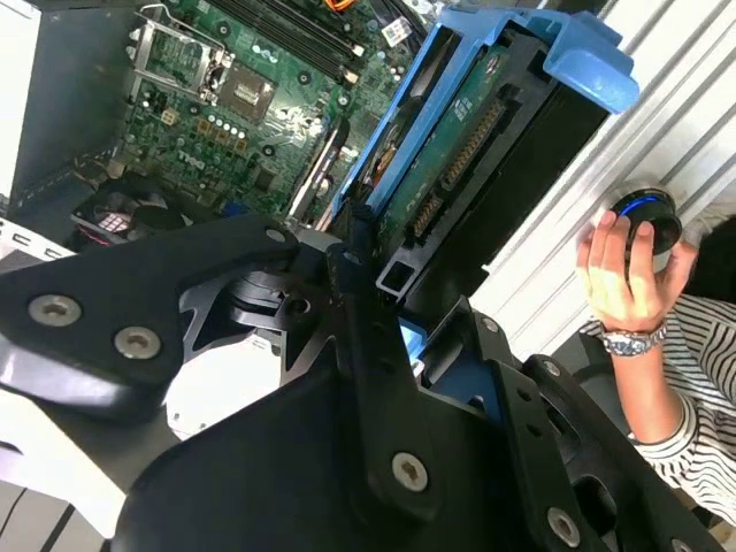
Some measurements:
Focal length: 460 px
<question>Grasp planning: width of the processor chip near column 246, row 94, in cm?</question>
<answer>around 4.1 centimeters</answer>
